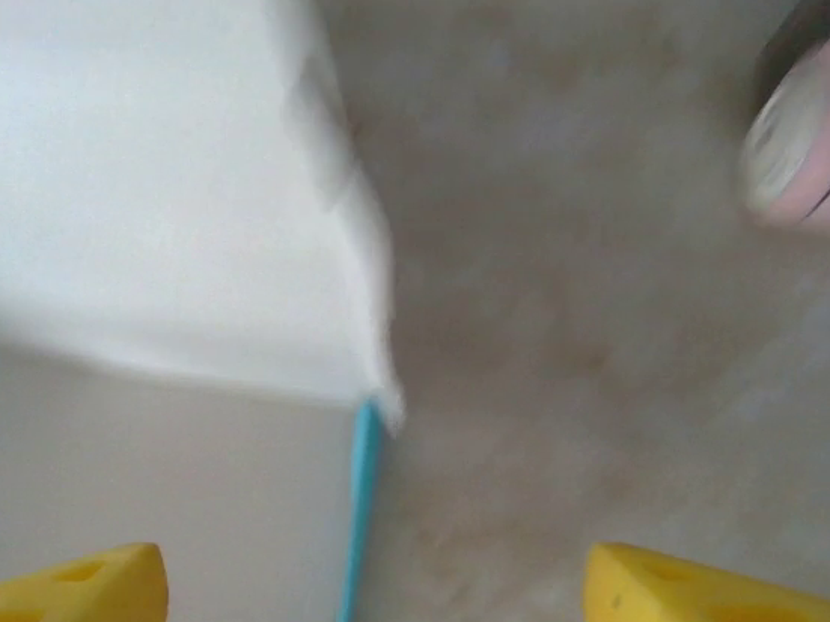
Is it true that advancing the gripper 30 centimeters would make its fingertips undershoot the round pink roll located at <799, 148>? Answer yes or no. No
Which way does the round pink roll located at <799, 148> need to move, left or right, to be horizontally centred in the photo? Left
